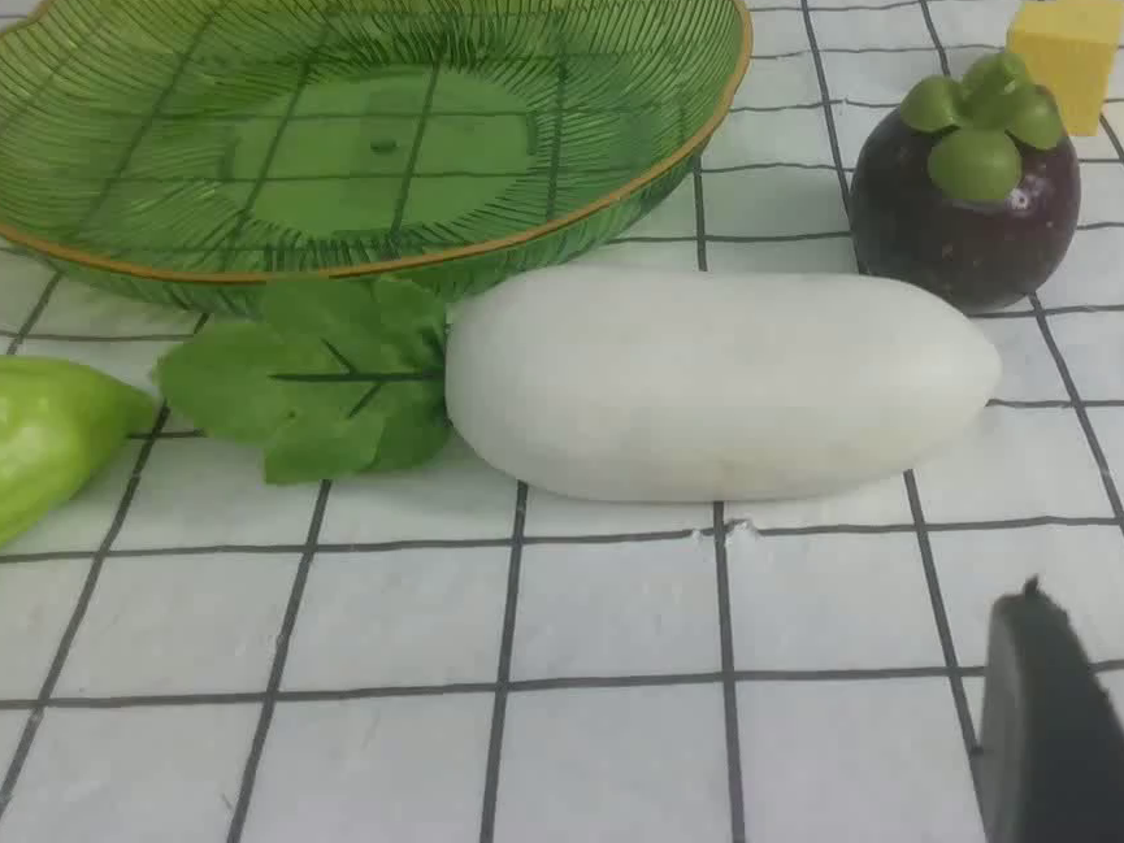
The radish at x=634, y=383 is approximately 5.6 centimetres in width.
The radish at x=634, y=383 has a depth from the camera of 26.2 centimetres.
A ruler laid along the radish at x=634, y=383 would read about 19.9 centimetres.
